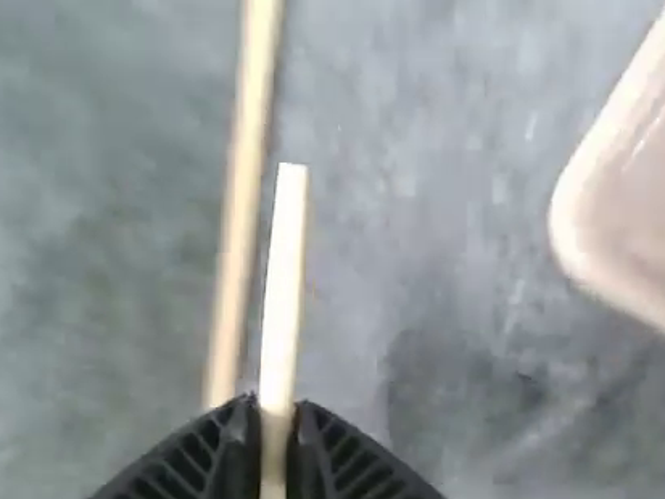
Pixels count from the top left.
Range to the chopstick at x=256, y=129? Answer in mm. Answer: 192 millimeters
300 millimeters — is point x=181, y=221 closer than that to the camera? Answer: Yes
Determine the distance from the chopstick at x=256, y=129 to point x=181, y=221. Answer in mm. Answer: 31 millimeters
Can you tell if point x=501, y=123 is more than 100 millimeters away from the camera? Answer: Yes
Let me know the depth of point x=68, y=12. Answer in mm. Answer: 199 millimeters
Is point x=646, y=119 nearer than 100 millimeters to the camera or not? Answer: No
I want to know how far point x=565, y=78 is from the camera. Answer in mm. Answer: 184 millimeters
what is distance between point x=297, y=139 and point x=501, y=123
Answer in mm. Answer: 52 millimeters
